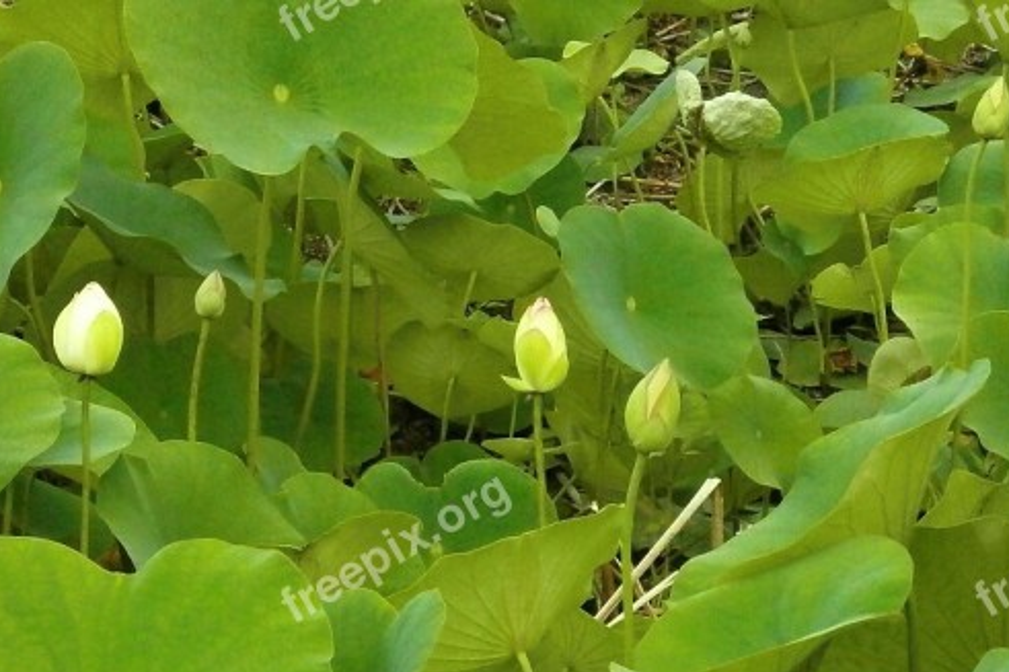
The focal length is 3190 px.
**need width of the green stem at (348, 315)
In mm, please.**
10 millimeters

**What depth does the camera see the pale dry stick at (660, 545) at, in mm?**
3399 millimeters

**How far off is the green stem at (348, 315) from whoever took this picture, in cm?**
388.1 centimeters

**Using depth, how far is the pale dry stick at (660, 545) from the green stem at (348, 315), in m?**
0.661 meters

